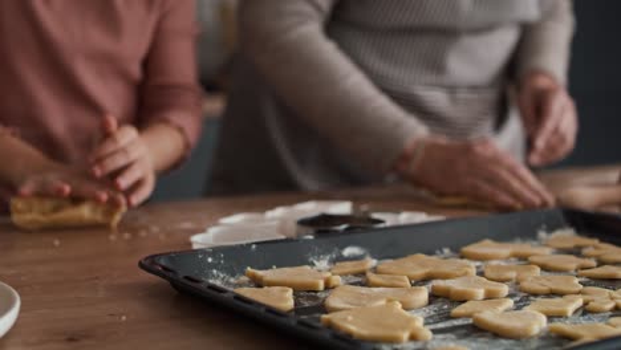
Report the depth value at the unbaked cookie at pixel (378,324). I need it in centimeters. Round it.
108 cm
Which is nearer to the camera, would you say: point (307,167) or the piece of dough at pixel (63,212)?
the piece of dough at pixel (63,212)
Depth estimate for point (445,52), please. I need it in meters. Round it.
1.86 m
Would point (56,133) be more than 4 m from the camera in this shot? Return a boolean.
false
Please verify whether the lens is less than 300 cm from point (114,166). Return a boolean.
true
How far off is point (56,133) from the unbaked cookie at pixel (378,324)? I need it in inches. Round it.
28 in
